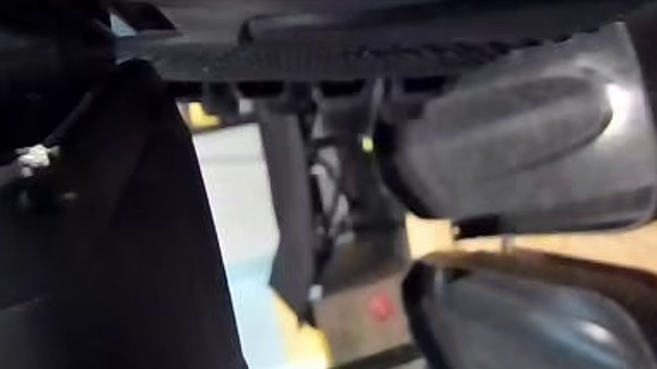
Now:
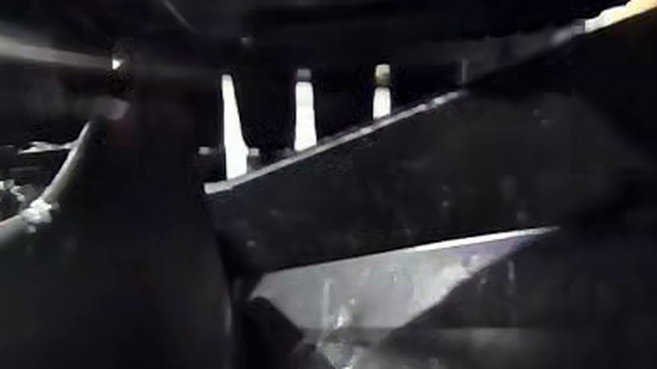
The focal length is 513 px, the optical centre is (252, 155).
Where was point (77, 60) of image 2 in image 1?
moved
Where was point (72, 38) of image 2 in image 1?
moved
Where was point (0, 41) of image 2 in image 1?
moved
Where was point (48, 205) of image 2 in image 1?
moved
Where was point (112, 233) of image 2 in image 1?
moved
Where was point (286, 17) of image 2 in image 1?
on the gripper
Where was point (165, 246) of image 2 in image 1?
moved
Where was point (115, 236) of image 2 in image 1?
moved
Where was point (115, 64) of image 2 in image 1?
moved
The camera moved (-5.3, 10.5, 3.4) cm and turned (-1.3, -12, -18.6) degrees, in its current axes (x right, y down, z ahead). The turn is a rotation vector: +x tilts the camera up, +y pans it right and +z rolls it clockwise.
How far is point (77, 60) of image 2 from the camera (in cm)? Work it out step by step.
Same point in image 1: it moved, so can't triangulate
Depth ~ 7.0 cm
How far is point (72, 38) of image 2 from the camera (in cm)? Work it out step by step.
Same point in image 1: it moved, so can't triangulate
Depth ~ 6.8 cm
